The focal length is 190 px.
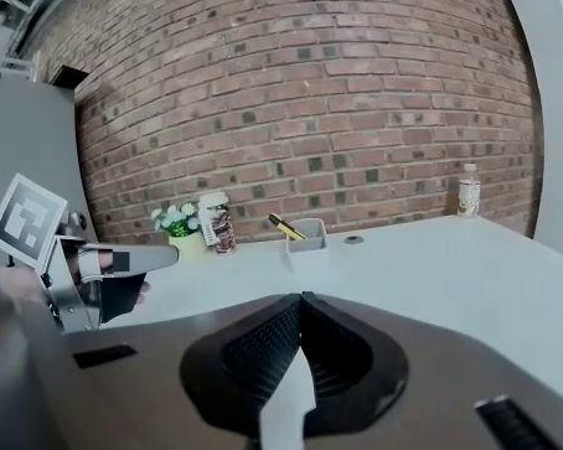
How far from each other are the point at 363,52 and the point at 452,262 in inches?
25.20

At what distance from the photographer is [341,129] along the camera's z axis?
49.7 cm

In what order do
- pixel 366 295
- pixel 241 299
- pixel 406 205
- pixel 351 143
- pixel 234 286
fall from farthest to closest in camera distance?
pixel 406 205
pixel 351 143
pixel 234 286
pixel 241 299
pixel 366 295

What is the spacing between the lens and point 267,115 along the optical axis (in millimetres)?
507

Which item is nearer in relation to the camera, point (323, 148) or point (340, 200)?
point (323, 148)

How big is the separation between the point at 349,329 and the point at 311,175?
52.9 cm

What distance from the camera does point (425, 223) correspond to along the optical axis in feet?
1.674

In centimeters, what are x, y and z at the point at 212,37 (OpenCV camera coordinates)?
(-24.7, -59.8, 42.7)

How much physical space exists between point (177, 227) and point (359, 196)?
1.865 ft

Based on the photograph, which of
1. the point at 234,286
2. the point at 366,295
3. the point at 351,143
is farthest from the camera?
the point at 351,143

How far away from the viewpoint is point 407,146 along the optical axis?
1.598 ft

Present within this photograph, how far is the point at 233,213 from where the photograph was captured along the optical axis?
627 millimetres

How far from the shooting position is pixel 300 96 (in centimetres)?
47.5

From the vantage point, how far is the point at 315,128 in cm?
50.5

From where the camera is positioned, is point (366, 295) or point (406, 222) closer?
point (366, 295)

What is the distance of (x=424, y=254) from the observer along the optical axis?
37.6cm

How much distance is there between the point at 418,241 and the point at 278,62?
66.6 centimetres

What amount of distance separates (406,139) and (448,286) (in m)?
0.455

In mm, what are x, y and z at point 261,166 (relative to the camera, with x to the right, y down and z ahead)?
(-66, -179, 563)

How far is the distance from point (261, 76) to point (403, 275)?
65.4 centimetres

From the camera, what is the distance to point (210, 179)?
1.950 feet

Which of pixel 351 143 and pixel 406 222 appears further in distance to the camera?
pixel 406 222

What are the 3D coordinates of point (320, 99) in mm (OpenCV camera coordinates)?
(110, -370, 473)
